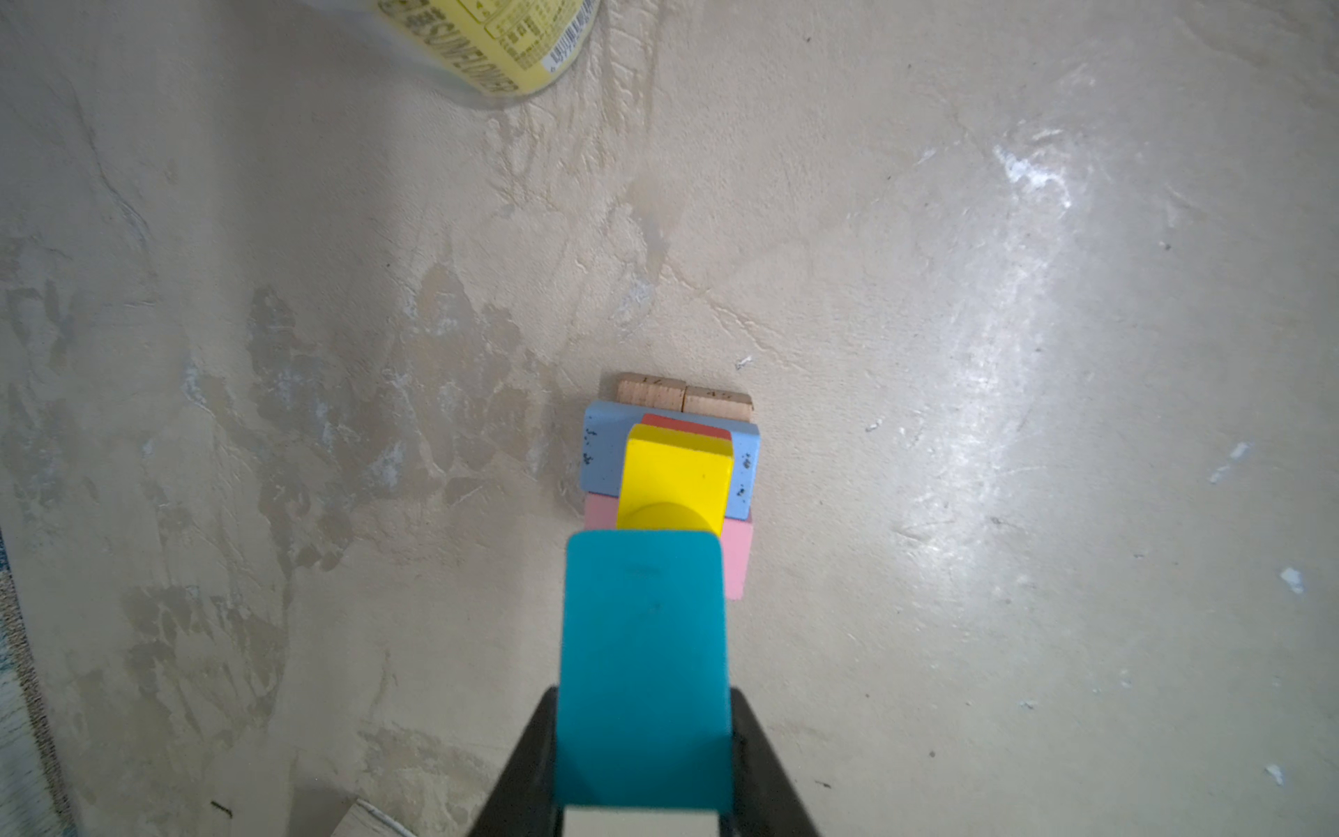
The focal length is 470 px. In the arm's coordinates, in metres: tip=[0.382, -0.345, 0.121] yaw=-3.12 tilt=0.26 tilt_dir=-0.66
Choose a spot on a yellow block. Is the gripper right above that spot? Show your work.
Yellow block: pixel (687, 456)
Going straight down, the gripper lands at: (639, 675)
Gap right in the image ≈ 0.005 m
Gap up in the image ≈ 0.026 m
Image right, in the arm's axes = (cos(yaw), sin(yaw)) = (cos(-3.12), sin(-3.12)) = (-1.000, -0.022)
Image up, in the arm's axes = (-sin(yaw), cos(yaw)) = (0.022, -1.000)
Move = gap right × image right + gap up × image up = 0.005 × (-1.000, -0.022) + 0.026 × (0.022, -1.000) = (-0.004, -0.026) m
New position = tip + move = (0.382, -0.345) + (-0.004, -0.026) = (0.378, -0.371) m
Length of the move = √((-0.004)² + (-0.026)²) = 0.026 m
Lined up (within 0.02 m)? 0.026 ≥ 0.02, so no
